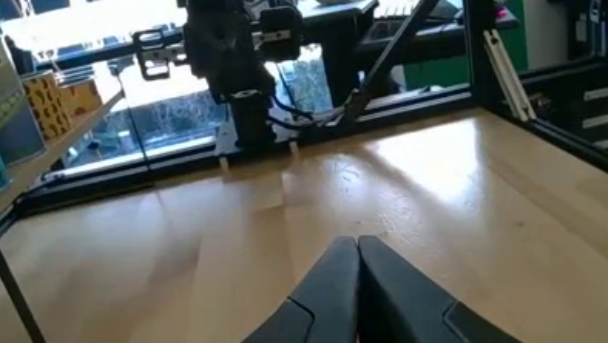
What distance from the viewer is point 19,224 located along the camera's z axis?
70.6 cm

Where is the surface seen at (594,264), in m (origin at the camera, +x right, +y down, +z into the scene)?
(0.217, 0.069, 0.368)

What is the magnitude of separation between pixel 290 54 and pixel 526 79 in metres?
0.397

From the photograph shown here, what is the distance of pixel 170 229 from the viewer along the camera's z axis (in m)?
0.587

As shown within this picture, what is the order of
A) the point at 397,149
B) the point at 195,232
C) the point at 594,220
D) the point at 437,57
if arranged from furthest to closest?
the point at 437,57 > the point at 397,149 > the point at 195,232 > the point at 594,220

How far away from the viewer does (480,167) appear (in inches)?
22.23

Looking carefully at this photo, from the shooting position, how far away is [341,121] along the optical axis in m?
0.768

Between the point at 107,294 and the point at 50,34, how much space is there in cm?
294.3

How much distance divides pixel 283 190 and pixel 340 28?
1.963ft

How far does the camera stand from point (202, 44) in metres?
0.566

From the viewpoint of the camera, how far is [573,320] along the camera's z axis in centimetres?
32.1

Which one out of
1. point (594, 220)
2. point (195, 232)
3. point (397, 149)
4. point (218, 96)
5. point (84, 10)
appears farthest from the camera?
point (84, 10)

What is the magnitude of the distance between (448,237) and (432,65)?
73.0cm

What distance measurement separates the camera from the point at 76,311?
46.3cm

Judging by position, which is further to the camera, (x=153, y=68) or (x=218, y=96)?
(x=218, y=96)

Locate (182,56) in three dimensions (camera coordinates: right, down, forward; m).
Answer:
(-0.140, -0.133, 0.580)

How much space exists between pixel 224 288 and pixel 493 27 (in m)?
0.570

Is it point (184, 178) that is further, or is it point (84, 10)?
point (84, 10)

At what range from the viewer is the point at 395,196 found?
1.779 ft

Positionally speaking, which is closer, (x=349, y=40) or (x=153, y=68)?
(x=153, y=68)

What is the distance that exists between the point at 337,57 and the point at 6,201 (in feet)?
2.859

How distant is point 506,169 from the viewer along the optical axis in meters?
0.547

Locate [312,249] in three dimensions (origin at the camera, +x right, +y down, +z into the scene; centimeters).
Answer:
(0.8, 7.4, 47.7)
